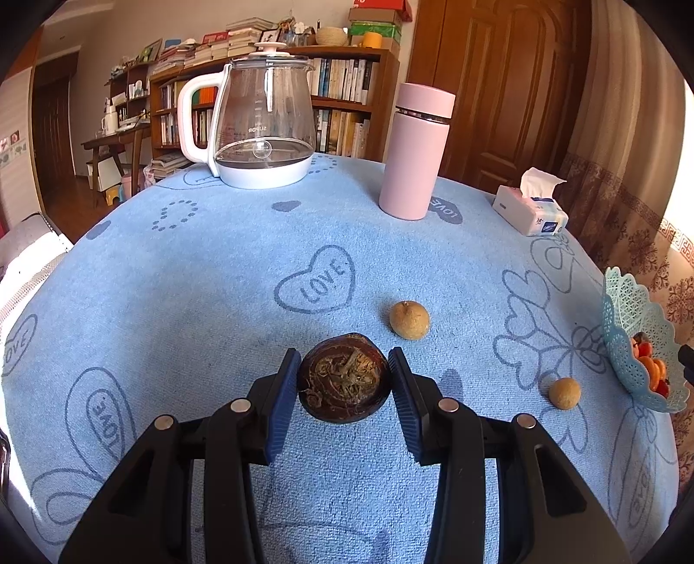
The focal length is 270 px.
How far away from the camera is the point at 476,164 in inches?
41.17

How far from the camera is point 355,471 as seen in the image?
11.0 cm

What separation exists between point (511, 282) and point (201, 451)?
287 mm

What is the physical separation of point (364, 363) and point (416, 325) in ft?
0.24

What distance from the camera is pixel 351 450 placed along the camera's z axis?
119 mm

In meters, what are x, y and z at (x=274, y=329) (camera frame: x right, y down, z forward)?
(-0.046, 0.028, 0.170)

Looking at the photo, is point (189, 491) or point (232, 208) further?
point (232, 208)

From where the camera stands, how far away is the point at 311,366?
106 millimetres

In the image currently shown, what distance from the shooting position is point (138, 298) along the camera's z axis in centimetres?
16.2

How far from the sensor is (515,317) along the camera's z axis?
20.5cm

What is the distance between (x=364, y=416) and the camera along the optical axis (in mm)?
102

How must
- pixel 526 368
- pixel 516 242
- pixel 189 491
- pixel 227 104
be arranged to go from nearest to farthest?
pixel 189 491
pixel 526 368
pixel 227 104
pixel 516 242

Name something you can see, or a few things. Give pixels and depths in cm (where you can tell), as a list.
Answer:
- tissue pack (531, 213): 31.8 cm
- basket (625, 313)
- glass kettle (265, 126)
- dark brown round fruit (345, 384): 9.9 cm
- pink flask (417, 152): 25.5 cm

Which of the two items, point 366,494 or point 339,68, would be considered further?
point 339,68

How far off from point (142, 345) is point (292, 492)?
0.427ft

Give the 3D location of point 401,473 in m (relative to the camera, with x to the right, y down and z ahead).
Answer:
(0.030, 0.097, 0.111)

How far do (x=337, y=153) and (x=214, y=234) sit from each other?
1.03 m

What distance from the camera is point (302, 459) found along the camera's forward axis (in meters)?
0.11
